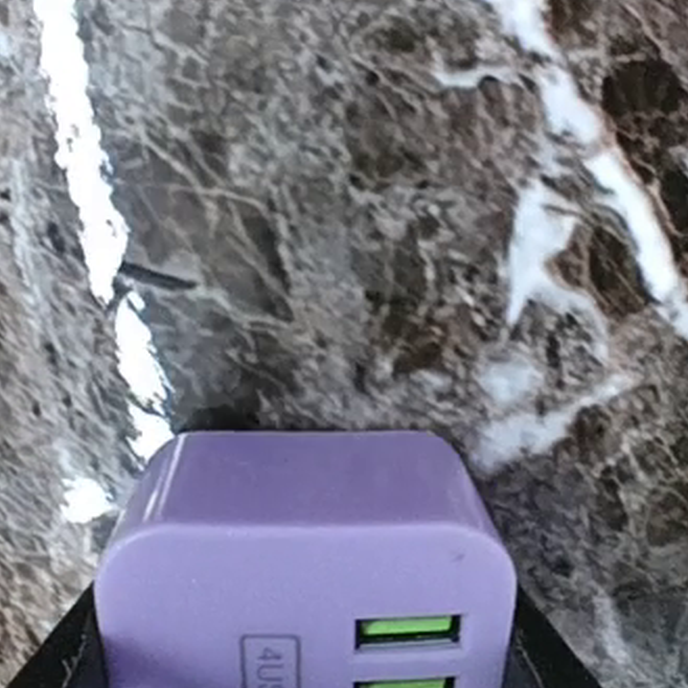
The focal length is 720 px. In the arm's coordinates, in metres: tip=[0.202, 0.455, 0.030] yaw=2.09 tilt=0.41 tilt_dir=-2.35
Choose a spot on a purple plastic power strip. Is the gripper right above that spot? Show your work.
Purple plastic power strip: pixel (268, 557)
Where the gripper would land: (308, 619)
Offset right in the image ≈ -0.002 m
Offset up in the image ≈ 0.020 m
Image right, in the arm's axes = (cos(yaw), sin(yaw)) = (cos(2.09), sin(2.09)) = (-0.496, 0.868)
Image up, in the arm's axes = (-sin(yaw), cos(yaw)) = (-0.868, -0.496)
Move = offset right × image right + offset up × image up = -0.002 × (-0.496, 0.868) + 0.020 × (-0.868, -0.496) = (-0.016, -0.012) m
New position = tip + move = (0.202, 0.455) + (-0.016, -0.012) = (0.186, 0.443) m
Distance to move = √((-0.016)² + (-0.012)²) = 0.02000 m
Lined up (within 0.02 m)? 0.02000 ≥ 0.02, so no
